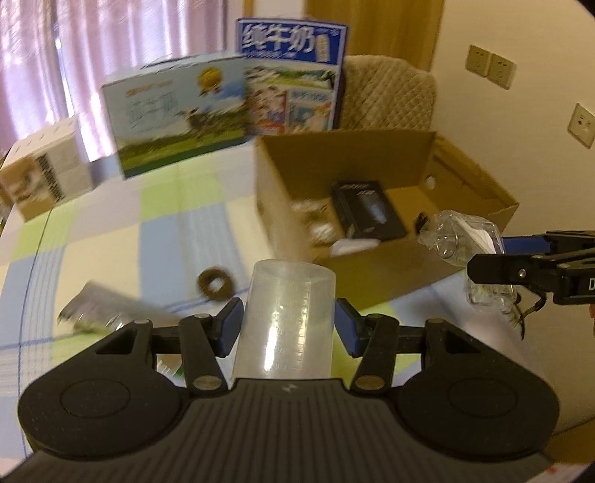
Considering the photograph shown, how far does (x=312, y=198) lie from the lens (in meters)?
0.46

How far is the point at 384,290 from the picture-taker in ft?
1.00

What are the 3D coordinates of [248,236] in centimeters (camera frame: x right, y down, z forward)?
(-6.0, -0.2, 40.2)

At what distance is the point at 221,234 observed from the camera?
1.315ft

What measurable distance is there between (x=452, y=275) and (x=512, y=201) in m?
0.15

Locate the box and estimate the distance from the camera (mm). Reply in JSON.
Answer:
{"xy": [394, 260], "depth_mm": 258}

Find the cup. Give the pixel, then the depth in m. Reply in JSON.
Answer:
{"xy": [288, 320], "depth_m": 0.134}

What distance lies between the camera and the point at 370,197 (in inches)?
16.10

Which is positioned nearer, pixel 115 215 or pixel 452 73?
pixel 115 215

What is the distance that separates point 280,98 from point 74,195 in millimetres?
479

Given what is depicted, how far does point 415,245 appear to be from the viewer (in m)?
0.25

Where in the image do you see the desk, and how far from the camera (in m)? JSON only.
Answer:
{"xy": [112, 238], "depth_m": 0.375}

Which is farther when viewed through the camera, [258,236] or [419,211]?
[419,211]

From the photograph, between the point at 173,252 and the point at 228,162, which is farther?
the point at 228,162

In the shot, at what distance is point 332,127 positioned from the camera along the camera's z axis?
58.8 cm

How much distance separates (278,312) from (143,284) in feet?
0.89

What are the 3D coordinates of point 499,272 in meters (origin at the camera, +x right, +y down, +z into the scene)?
(0.125, 0.021, 0.131)

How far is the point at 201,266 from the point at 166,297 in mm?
65

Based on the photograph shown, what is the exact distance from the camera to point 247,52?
479 millimetres

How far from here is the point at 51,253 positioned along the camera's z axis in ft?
1.11

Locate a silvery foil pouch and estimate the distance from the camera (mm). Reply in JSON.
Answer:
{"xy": [108, 310], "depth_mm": 244}
